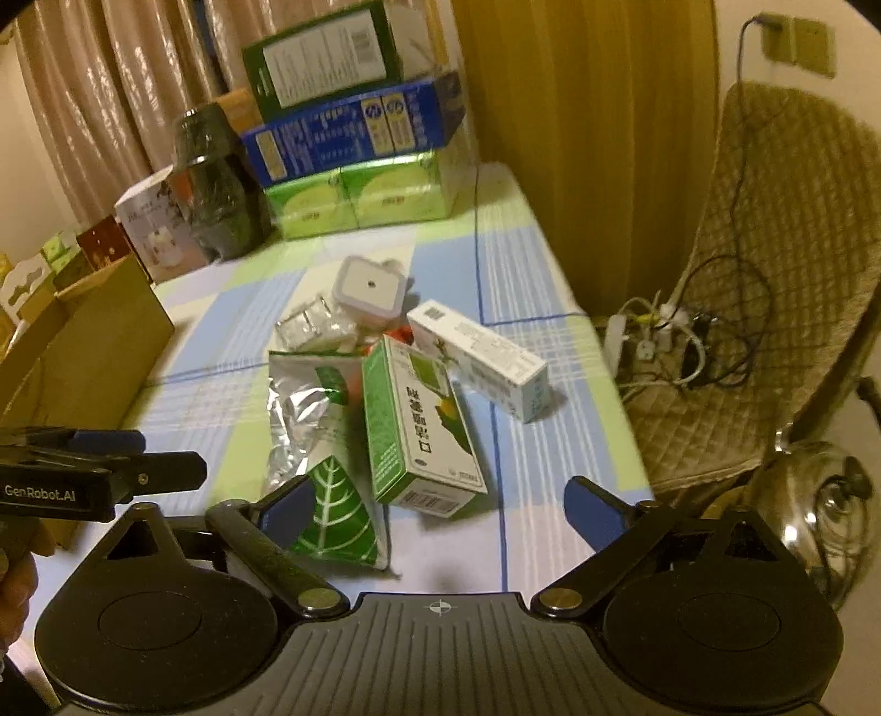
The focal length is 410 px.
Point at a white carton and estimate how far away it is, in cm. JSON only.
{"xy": [509, 374], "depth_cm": 26.0}
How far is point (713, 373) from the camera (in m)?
0.624
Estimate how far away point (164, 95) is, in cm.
105.5
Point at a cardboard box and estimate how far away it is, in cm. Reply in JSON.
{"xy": [423, 463], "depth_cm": 20.6}
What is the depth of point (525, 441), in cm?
26.7
